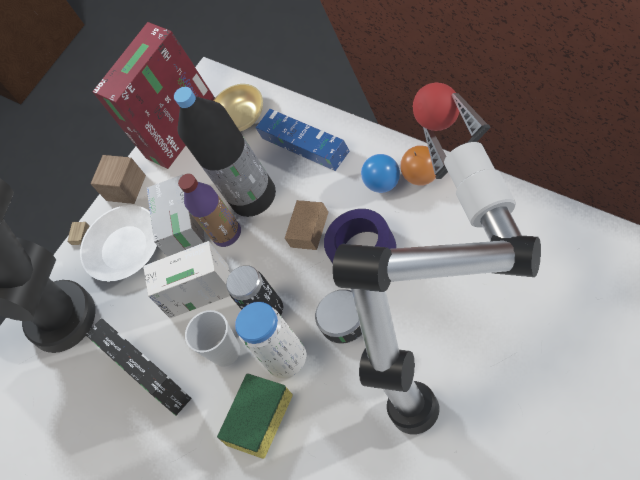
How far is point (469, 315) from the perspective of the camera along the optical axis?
181.1cm

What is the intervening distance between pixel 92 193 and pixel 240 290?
1.42m

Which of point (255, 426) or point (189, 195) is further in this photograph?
point (189, 195)

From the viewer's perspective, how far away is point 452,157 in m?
1.69

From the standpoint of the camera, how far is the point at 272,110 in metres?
2.10

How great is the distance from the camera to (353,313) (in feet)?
6.03

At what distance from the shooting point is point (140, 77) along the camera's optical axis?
200.4cm

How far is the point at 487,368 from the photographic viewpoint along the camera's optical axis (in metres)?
1.76

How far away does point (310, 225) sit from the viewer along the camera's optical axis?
1.95 m

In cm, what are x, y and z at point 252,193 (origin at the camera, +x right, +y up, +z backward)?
(-11.7, 8.1, -198.9)

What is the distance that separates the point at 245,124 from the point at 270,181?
16.9 cm

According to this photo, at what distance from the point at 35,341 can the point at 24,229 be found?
120.4 centimetres

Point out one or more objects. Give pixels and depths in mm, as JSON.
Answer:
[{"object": "cup", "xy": [210, 335], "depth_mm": 1912}, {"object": "block", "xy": [77, 232], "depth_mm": 2130}]

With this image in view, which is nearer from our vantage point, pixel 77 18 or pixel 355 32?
pixel 355 32

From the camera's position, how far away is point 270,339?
1.75m

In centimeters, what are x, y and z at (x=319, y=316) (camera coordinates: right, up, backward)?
(-0.1, -12.4, -185.5)

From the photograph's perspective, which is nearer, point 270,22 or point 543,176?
point 543,176

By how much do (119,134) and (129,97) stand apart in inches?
48.82
